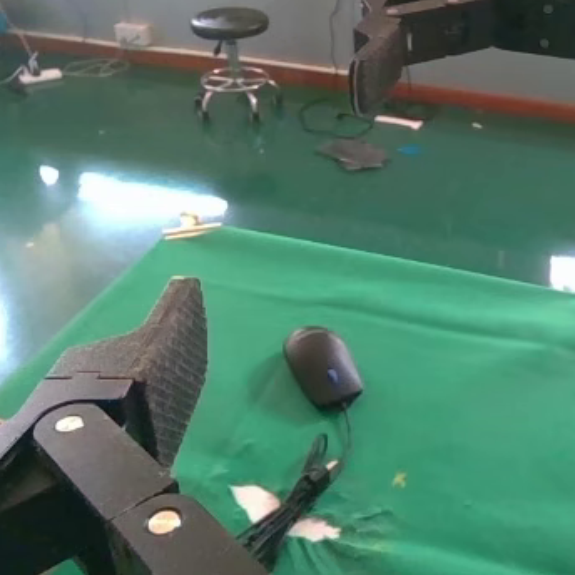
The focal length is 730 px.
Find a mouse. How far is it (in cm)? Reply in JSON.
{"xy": [318, 355], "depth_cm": 68.9}
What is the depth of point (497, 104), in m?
3.34
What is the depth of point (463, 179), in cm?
275.5
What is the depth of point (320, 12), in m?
3.36
